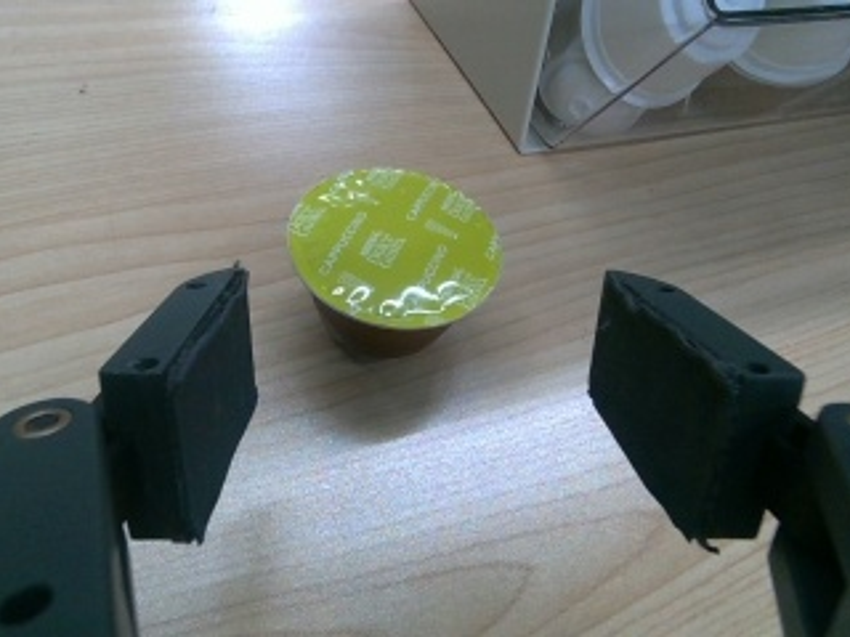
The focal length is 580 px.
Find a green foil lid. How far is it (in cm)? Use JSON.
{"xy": [394, 261], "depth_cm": 13.7}
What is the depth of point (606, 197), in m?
0.217
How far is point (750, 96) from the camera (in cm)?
22.8
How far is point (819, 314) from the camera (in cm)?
19.6
